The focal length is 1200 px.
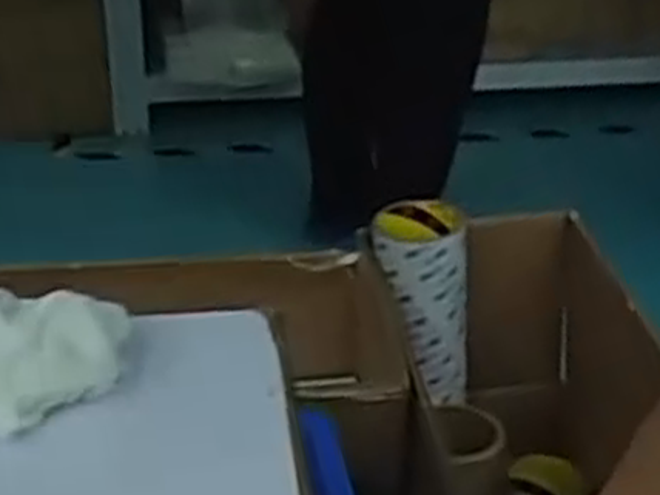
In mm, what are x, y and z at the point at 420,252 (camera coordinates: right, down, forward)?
(87, 4, 1160)

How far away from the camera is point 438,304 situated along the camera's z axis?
117.3cm

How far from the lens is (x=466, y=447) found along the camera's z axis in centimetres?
114.0

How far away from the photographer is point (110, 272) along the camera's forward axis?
116.1 cm

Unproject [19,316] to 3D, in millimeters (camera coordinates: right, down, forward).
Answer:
(-91, 20, 352)

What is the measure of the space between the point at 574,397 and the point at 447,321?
280mm

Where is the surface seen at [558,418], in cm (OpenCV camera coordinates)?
(26.1, 19.5, 138.8)

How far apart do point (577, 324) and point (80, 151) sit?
1.760 meters

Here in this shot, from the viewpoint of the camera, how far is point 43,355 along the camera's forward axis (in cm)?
33.7

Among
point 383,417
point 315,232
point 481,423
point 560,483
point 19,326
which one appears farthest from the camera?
point 315,232

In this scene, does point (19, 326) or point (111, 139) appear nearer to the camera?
point (19, 326)

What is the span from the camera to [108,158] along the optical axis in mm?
2906

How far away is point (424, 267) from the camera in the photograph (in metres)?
1.163

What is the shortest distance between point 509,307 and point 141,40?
166.3 cm

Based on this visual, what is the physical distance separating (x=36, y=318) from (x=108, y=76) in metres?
2.432

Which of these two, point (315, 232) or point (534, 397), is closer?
point (534, 397)

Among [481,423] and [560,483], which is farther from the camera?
[560,483]

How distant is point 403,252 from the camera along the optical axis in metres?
1.165

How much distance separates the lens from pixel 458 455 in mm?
1135

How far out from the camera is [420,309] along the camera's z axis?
1.173 meters

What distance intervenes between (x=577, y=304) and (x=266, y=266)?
15.59 inches

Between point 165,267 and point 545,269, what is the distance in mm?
410

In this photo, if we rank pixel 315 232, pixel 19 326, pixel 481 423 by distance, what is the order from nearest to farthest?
pixel 19 326
pixel 481 423
pixel 315 232
